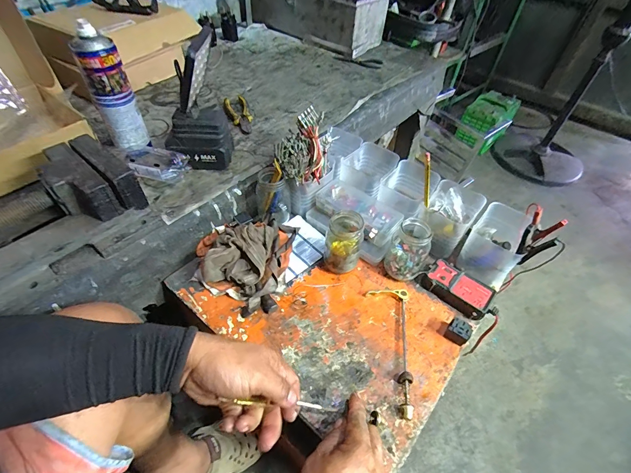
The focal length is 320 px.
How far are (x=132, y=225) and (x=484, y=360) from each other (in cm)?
99.7

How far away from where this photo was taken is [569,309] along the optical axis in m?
1.085

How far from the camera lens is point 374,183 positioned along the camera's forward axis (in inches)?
24.62

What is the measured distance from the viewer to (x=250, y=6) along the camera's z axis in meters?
1.116

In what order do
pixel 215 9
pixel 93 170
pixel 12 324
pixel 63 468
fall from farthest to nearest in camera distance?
1. pixel 215 9
2. pixel 93 170
3. pixel 63 468
4. pixel 12 324

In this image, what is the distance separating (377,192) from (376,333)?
27.0cm

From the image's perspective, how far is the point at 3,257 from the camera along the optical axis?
1.411 feet

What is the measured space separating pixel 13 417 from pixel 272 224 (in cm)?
39.6

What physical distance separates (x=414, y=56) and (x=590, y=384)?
1.150 metres

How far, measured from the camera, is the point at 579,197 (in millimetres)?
1489

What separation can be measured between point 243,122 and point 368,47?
612mm

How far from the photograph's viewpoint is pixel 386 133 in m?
0.958

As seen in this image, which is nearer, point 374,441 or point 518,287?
point 374,441

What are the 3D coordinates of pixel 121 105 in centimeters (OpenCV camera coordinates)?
(-33.9, -22.9, 56.6)

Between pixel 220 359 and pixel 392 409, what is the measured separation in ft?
0.805

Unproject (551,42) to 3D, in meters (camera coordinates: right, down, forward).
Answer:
(1.343, -1.100, 1.843)

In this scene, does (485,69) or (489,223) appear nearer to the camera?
(489,223)

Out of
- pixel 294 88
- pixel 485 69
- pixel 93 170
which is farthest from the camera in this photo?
pixel 485 69

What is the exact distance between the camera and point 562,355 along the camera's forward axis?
0.988 m

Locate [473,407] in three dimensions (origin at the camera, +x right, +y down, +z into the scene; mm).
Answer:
(428, 465, 880)

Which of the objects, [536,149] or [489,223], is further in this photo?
[536,149]

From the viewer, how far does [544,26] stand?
180.0 centimetres

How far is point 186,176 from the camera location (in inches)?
23.63
